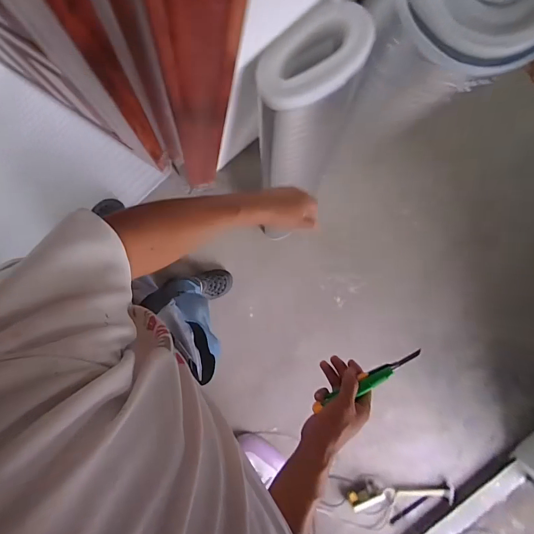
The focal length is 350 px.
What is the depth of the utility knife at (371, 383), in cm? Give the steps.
Edges: (313, 413), (421, 352)
Actual size across the line of sight ≈ 19.4 cm
Size in pixels = √((421 − 313)² + (413 − 352)²) = 124 px
Depth = focal length × actual size / size in pixels = 350 × 19.4 / 124 = 54.8 cm
